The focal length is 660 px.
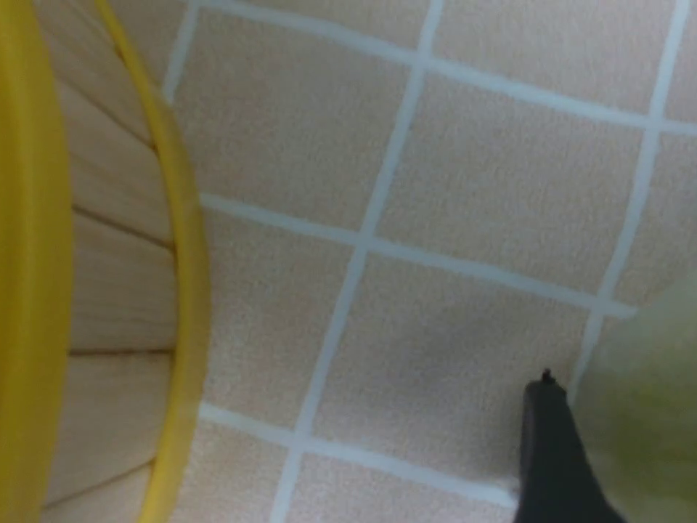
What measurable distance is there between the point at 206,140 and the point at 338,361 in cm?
5.3

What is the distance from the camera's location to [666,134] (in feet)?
0.438

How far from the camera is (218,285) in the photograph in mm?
136

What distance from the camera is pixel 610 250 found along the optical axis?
0.131 meters

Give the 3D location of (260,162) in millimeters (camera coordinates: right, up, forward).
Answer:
(-18, 21, 139)

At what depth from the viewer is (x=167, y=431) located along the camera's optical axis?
119 mm

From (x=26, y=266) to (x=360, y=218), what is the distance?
71 mm

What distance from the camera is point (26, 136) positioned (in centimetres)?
8.2

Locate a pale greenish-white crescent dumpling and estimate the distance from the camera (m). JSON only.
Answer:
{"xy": [675, 406], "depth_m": 0.112}

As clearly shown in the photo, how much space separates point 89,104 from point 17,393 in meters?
0.049

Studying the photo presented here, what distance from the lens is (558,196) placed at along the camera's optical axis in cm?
13.4

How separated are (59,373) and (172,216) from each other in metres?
0.050

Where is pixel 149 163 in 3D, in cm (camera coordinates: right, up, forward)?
(-3.5, 1.8, 12.1)

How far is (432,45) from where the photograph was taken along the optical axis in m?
0.140

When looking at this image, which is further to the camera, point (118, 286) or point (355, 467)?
point (355, 467)

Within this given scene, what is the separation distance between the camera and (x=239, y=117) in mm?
141

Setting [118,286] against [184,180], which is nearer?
[118,286]
